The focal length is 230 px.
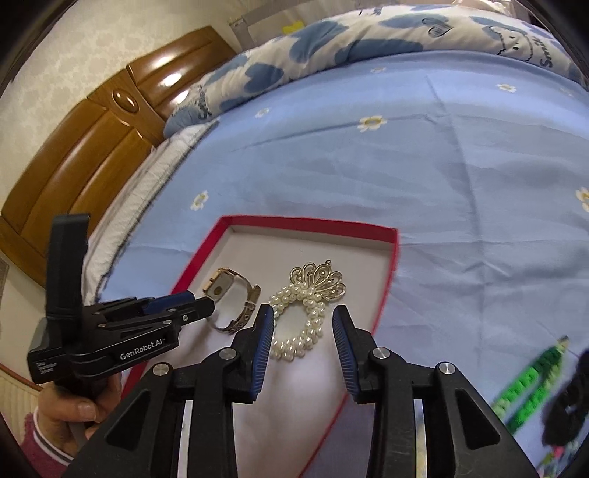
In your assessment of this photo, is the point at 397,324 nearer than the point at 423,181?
Yes

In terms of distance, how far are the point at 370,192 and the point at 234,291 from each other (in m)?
0.171

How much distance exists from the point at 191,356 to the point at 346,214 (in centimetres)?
21.5

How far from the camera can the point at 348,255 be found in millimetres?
190

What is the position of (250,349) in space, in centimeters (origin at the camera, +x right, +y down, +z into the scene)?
(-2.0, 3.9, 8.5)

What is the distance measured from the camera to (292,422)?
129 mm

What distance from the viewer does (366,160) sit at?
0.246 metres

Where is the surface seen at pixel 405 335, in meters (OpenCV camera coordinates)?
(0.073, 0.057, 0.137)

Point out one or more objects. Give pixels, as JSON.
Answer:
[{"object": "pearl bracelet", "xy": [302, 316]}]

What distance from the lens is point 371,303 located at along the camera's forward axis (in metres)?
0.160

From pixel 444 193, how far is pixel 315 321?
166 mm

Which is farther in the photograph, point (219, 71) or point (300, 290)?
point (219, 71)

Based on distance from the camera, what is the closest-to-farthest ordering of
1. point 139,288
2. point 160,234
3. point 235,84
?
1. point 139,288
2. point 160,234
3. point 235,84

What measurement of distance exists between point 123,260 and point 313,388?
1.776ft

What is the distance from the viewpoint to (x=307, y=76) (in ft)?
1.904

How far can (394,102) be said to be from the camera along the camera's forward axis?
0.295m

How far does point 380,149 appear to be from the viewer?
0.808 ft

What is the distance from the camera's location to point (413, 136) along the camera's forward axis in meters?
0.233
